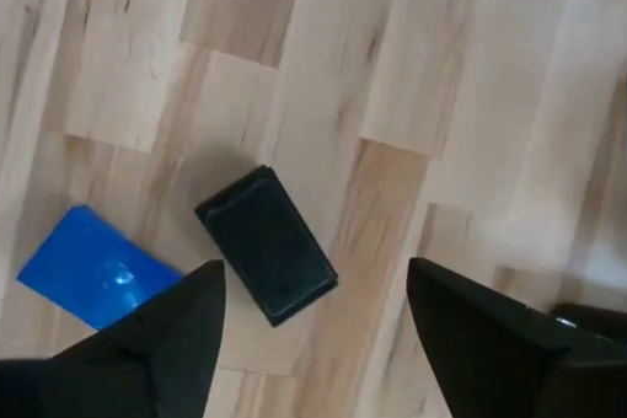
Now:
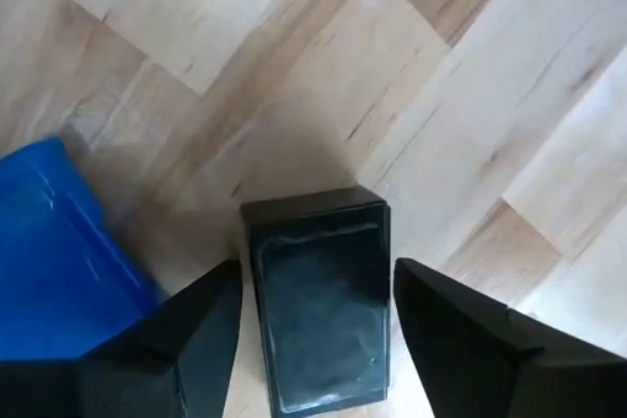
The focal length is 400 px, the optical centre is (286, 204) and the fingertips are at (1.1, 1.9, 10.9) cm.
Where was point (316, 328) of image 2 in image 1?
[263, 252]
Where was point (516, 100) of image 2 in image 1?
[335, 76]
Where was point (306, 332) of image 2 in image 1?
[259, 257]
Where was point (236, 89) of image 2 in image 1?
[167, 141]
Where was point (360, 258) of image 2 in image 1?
[266, 202]
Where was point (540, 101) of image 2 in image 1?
[351, 70]
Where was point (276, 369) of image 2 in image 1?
[255, 289]
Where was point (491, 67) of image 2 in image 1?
[307, 66]
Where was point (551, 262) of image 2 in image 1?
[423, 164]
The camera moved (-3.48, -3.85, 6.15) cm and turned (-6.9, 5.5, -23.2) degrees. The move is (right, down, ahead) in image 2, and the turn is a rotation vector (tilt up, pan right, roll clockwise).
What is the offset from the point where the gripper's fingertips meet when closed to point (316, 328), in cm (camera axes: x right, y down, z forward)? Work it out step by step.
In image 1: (263, 252)
Lens distortion: small
Corrected for the turn = (263, 252) rotated by (6.9, -5.5, 23.2) degrees = (218, 184)
Shift in y = 184 - 328 = -144 px
Pixels from centre = 184 - 204 = -20 px
Depth = (focal length × move down - pixels from centre × move ahead) / shift = (400 × (-3.85) - (-20) × 6.15) / (-144) = (-1540 - (-123)) / (-144) = -1417 / (-144) = 9.8 cm
Right of the camera = (x - centre x) × depth / focal length = (316 - 286) × 9.8 / 400 = 0.7 cm
Down from the camera = (y - centre y) × depth / focal length = (328 - 204) × 9.8 / 400 = 3.0 cm
Offset = (right, down, depth) - fingertips = (0.7, 3.0, 9.8) - (1.1, 1.9, 10.9) = (-0.4, 1.1, -1.1) cm
Between the fingers? yes
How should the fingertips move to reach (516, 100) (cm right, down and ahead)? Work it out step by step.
In image 1: (335, 76)
Lens distortion: small
Corrected for the turn = (335, 76) rotated by (6.9, -5.5, 23.2) degrees = (356, 47)
Shift in x = 356 - 516 = -160 px
Pixels from centre = 356 - 286 = 70 px
Depth = (focal length × move right - pixels from centre × move ahead) / shift = (400 × (-3.48) - 70 × 6.15) / (-160) = (-1392 - 430.5) / (-160) = -1822.5 / (-160) = 11.4 cm
Right of the camera = (x - centre x) × depth / focal length = (516 - 286) × 11.4 / 400 = 6.6 cm
Down from the camera = (y - centre y) × depth / focal length = (100 - 204) × 11.4 / 400 = -3.0 cm
Offset = (right, down, depth) - fingertips = (6.6, -3.0, 11.4) - (1.1, 1.9, 10.9) = (5.5, -4.9, 0.5) cm
Between the fingers? no
